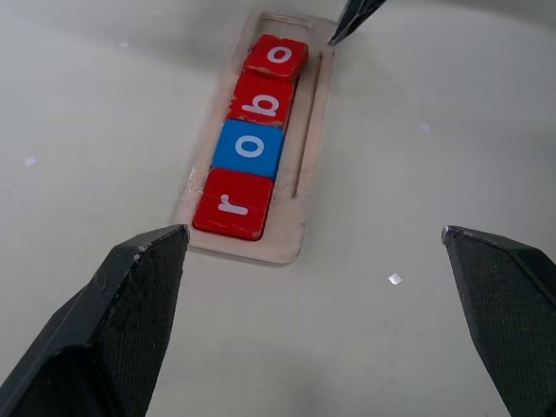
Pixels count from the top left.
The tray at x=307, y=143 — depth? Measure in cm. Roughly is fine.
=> 20 cm
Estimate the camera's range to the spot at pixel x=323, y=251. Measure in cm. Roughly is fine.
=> 17 cm
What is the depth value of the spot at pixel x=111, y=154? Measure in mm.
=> 188 mm
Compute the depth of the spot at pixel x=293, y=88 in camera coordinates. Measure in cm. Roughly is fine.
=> 21 cm
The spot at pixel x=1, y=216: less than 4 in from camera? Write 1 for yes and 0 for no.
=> 0
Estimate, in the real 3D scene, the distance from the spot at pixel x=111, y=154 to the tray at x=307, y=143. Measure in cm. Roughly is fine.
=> 10 cm
